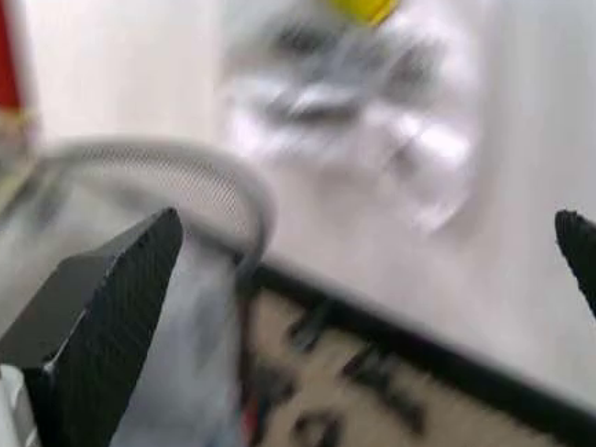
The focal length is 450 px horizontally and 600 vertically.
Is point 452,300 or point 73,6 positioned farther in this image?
point 73,6

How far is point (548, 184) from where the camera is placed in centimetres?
45.5

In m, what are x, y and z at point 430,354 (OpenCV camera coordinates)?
(0.172, 0.127, 0.572)

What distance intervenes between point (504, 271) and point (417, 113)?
0.174 metres

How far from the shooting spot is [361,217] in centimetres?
61.5

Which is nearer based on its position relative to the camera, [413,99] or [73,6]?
[413,99]

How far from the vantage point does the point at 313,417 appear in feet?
1.627

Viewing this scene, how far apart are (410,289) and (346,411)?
162 millimetres

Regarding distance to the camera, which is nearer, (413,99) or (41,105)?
(413,99)

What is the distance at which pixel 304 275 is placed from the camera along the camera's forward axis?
0.680m

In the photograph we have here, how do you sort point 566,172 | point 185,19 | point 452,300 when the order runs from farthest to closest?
point 185,19, point 452,300, point 566,172

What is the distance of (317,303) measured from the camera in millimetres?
641

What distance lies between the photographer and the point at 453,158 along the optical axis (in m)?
0.500

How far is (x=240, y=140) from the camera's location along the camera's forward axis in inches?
28.41

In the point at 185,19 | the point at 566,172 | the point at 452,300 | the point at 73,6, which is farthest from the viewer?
the point at 73,6

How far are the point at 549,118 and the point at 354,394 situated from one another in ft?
1.015

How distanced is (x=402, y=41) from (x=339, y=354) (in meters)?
0.294

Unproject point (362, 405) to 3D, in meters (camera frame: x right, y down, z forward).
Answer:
(0.075, 0.157, 0.512)

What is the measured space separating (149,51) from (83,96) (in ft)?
0.864

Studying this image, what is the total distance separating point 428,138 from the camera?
501 mm

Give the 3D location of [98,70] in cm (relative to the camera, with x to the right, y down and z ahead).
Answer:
(-40.4, -23.3, 91.8)

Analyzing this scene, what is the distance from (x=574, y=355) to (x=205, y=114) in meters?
0.592

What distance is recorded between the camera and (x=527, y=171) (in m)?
0.464
